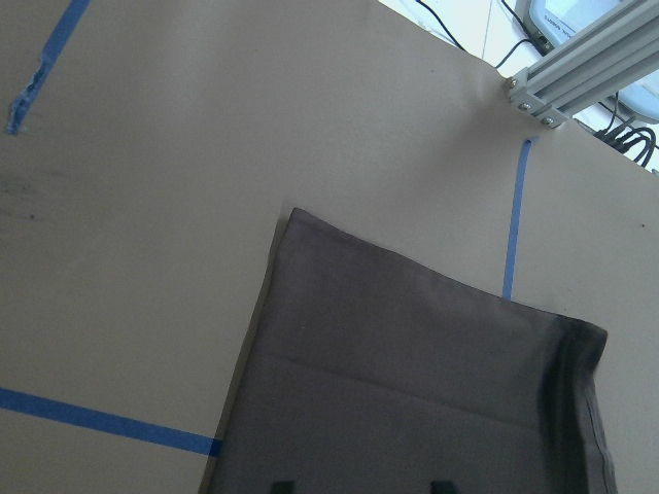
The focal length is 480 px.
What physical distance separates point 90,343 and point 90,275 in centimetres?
4.1

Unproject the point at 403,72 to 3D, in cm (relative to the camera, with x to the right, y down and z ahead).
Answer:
(6.8, -16.4, 44.3)

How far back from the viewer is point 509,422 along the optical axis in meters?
0.403

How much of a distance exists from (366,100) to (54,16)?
23.9 centimetres

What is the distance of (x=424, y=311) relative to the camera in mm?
393

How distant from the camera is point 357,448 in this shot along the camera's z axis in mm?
341

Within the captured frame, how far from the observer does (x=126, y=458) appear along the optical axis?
0.918ft

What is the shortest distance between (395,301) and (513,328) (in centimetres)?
12.4

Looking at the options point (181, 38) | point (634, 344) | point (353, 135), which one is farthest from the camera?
point (634, 344)

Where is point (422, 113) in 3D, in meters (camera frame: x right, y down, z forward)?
(0.086, -0.126, 0.442)

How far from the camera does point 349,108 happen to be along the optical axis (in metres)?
0.408

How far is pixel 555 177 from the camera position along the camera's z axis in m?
0.501

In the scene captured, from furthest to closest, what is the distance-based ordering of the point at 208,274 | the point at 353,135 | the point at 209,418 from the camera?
the point at 353,135, the point at 208,274, the point at 209,418

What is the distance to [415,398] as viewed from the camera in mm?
370

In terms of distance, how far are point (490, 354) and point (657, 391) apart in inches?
8.87

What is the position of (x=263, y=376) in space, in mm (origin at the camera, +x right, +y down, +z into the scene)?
(-45, 85, 324)

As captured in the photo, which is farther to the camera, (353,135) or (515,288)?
(515,288)

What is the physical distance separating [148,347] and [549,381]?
34.3cm

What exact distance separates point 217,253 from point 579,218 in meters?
0.382

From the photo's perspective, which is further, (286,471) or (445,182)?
(445,182)

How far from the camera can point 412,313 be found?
388 mm

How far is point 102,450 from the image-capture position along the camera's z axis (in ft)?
0.904
